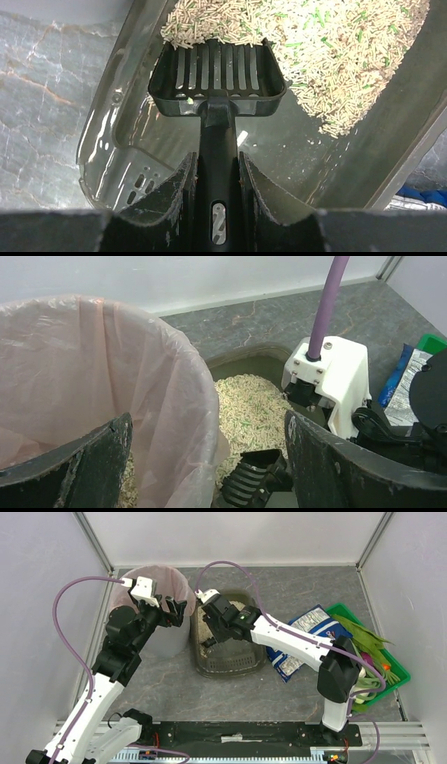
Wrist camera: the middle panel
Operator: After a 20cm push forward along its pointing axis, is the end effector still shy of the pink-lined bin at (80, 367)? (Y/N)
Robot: N.
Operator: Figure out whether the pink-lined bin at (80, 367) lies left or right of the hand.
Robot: Left.
